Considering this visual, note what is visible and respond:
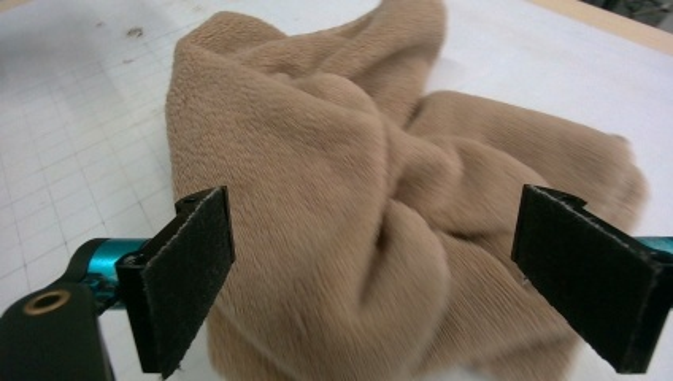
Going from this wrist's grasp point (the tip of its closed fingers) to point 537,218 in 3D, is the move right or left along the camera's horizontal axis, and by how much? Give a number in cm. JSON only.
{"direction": "right", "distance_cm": 4.3}

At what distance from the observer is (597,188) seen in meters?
0.182

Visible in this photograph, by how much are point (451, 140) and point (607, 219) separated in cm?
9.0

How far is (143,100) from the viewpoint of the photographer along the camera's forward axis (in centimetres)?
29.4

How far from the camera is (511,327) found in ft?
0.434

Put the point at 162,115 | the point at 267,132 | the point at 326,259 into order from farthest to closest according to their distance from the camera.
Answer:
the point at 162,115
the point at 267,132
the point at 326,259

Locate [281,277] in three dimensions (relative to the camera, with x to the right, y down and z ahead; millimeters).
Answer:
(-20, 33, 129)

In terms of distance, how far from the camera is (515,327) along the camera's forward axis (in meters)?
0.132

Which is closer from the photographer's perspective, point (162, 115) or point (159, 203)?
point (159, 203)

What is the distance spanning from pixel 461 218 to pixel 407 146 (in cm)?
4.4

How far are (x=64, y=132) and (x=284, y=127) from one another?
0.236 m

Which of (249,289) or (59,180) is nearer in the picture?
(249,289)

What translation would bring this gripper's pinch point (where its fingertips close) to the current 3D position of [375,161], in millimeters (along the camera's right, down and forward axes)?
(7, -19, 31)

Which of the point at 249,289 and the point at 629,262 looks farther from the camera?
the point at 249,289

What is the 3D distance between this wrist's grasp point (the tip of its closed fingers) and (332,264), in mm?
27

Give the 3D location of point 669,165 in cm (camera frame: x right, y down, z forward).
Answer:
(21.3, -1.5, 22.0)

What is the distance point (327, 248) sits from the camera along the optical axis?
130mm

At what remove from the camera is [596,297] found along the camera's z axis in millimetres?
70

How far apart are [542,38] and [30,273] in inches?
16.79

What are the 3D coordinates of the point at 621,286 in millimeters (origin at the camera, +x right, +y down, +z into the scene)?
(54, 18, 64)

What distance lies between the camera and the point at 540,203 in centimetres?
8.6

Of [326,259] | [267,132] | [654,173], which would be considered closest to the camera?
[326,259]

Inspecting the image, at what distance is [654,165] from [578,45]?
13.8cm

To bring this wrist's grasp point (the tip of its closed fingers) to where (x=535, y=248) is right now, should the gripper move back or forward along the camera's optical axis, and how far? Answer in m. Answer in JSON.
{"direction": "back", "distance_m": 0.024}

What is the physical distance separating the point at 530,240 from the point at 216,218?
3.22 inches

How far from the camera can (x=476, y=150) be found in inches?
7.21

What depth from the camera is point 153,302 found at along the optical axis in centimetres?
6.1
